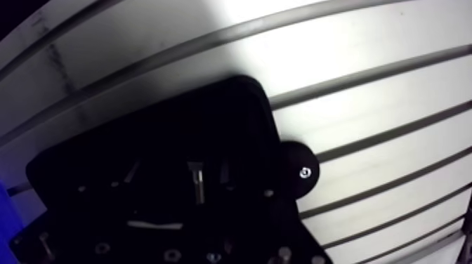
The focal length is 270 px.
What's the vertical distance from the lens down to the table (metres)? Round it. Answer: 0.16 m.
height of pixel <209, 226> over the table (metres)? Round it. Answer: 0.09 m.
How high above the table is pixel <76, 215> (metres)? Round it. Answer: 0.09 m.
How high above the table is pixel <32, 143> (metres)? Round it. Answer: 0.00 m.
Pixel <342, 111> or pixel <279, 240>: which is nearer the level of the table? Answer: Pixel <342, 111>.
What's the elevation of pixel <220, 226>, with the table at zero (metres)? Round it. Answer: 0.09 m.
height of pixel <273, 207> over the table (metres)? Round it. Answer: 0.07 m.
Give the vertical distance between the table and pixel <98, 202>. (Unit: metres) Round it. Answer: 0.08 m.
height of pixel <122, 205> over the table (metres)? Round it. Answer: 0.08 m.
